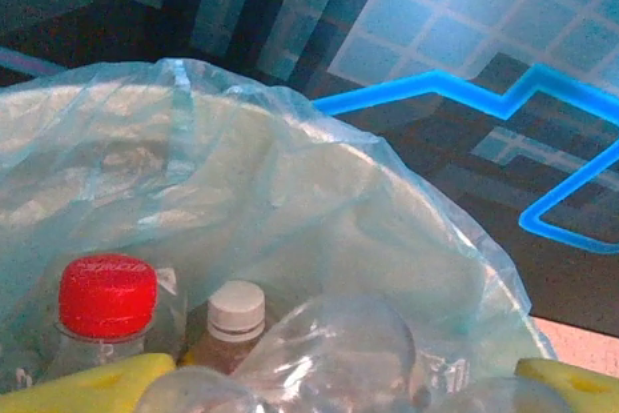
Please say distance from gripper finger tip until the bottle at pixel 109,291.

About 4 inches

